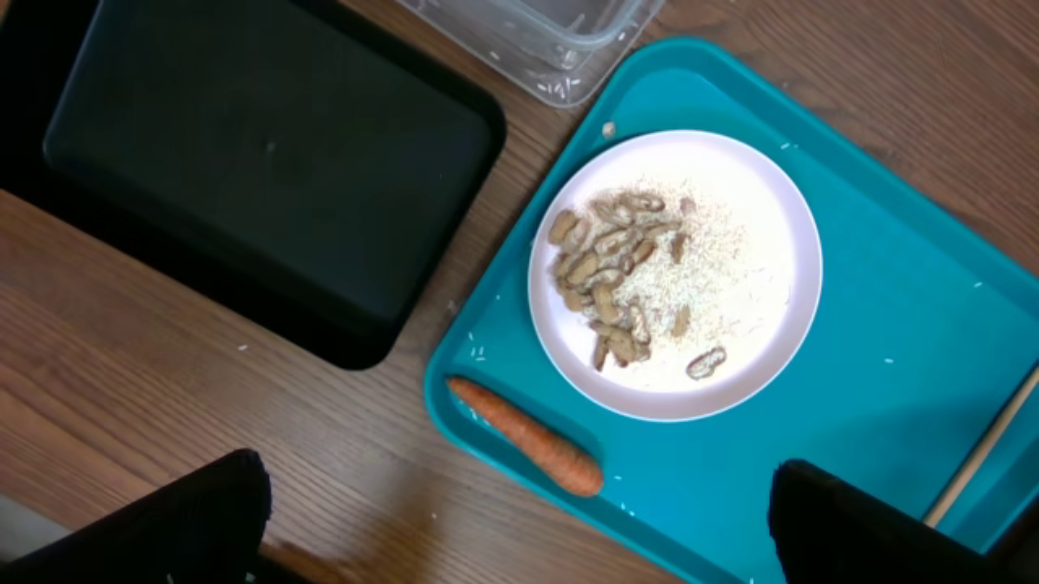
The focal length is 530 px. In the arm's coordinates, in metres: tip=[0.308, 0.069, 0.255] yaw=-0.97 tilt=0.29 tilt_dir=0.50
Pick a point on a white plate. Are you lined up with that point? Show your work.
White plate: pixel (684, 156)
Spot straight below the gripper: (508, 280)
Gap right in the picture ≈ 0.110 m
Gap up in the picture ≈ 0.081 m
Picture right, in the arm's axes = (cos(yaw), sin(yaw)) = (cos(-0.97), sin(-0.97)) = (0.565, -0.825)
Picture up, in the arm's axes = (-sin(yaw), cos(yaw)) = (0.825, 0.565)
Move = gap right × picture right + gap up × picture up = 0.110 × (0.565, -0.825) + 0.081 × (0.825, 0.565) = (0.129, -0.045) m
New position = tip + move = (0.308, 0.069) + (0.129, -0.045) = (0.437, 0.024) m
Length of the move = √(0.129² + (-0.045)²) = 0.137 m
Lined up (within 0.02 m)? 0.137 ≥ 0.02, so no
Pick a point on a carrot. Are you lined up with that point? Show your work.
Carrot: pixel (557, 456)
Spot straight below the gripper: (508, 280)
Gap right in the picture ≈ 0.033 m
Gap up in the picture ≈ -0.115 m
Picture right, in the arm's axes = (cos(yaw), sin(yaw)) = (cos(-0.97), sin(-0.97)) = (0.565, -0.825)
Picture up, in the arm's axes = (-sin(yaw), cos(yaw)) = (0.825, 0.565)
Move = gap right × picture right + gap up × picture up = 0.033 × (0.565, -0.825) + (-0.115) × (0.825, 0.565) = (-0.076, -0.092) m
New position = tip + move = (0.308, 0.069) + (-0.076, -0.092) = (0.232, -0.023) m
Length of the move = √((-0.076)² + (-0.092)²) = 0.119 m
Lined up (within 0.02 m)? 0.119 ≥ 0.02, so no
